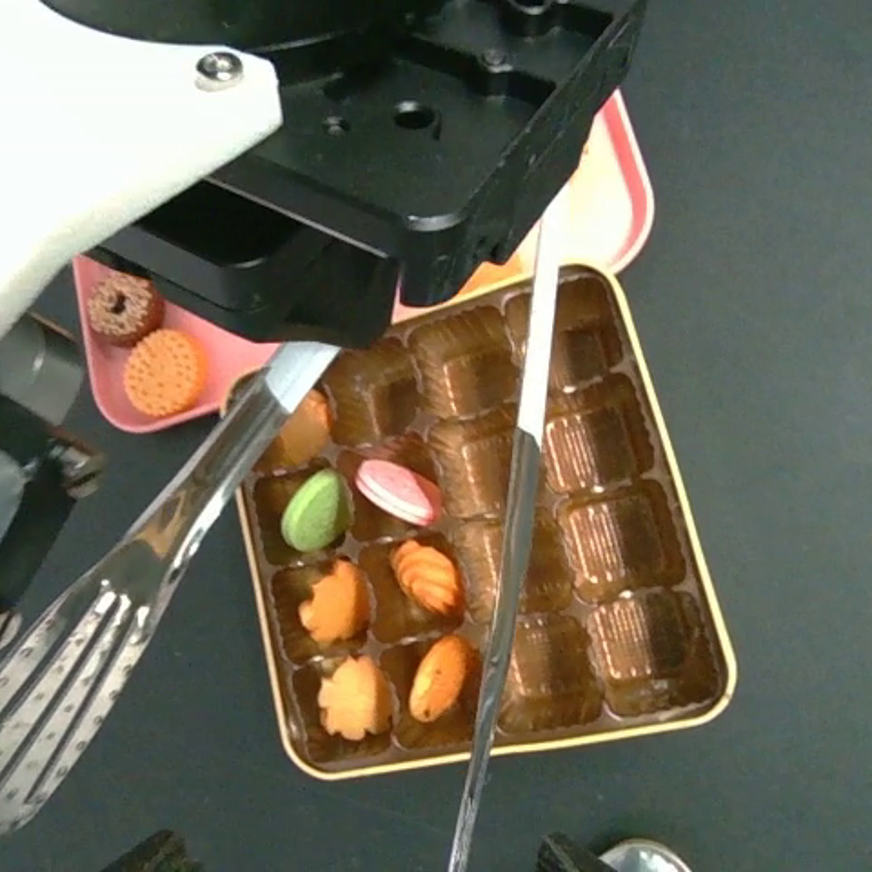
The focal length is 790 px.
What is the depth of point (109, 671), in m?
0.16
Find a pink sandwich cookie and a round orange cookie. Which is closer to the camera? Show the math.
Pink sandwich cookie: at (391, 485), depth ≈ 33.9 cm
Round orange cookie: at (166, 362), depth ≈ 42.3 cm
Depths: 33.9 < 42.3
Closer to the camera: pink sandwich cookie
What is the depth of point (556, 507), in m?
0.34
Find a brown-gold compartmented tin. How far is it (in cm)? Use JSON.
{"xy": [620, 673], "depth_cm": 33.0}
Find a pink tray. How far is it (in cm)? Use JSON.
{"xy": [609, 182], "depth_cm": 35.8}
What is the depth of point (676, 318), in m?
0.35
